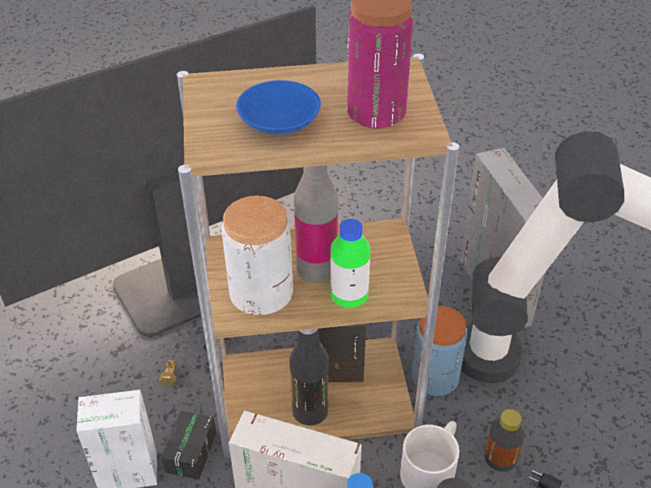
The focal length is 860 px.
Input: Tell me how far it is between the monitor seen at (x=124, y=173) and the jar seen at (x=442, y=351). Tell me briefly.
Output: roughly 0.59 m
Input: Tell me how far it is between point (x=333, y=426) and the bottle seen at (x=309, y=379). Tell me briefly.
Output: roughly 0.13 m
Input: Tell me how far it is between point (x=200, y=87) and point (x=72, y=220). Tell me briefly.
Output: roughly 0.43 m
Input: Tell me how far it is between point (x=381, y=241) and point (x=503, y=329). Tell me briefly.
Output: roughly 0.26 m
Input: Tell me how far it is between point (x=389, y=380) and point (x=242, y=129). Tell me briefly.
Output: roughly 0.61 m
